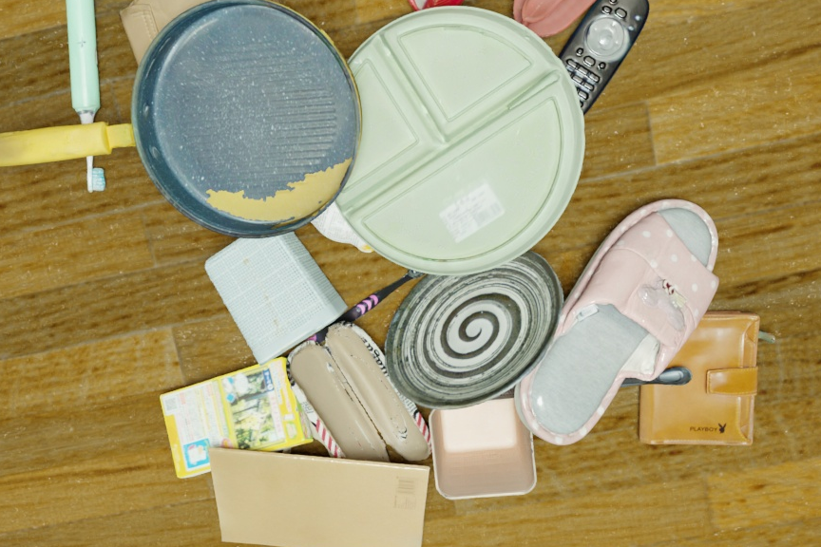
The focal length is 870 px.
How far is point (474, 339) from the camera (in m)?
0.787
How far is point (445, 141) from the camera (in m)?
0.730
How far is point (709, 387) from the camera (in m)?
0.825
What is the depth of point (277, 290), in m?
0.788
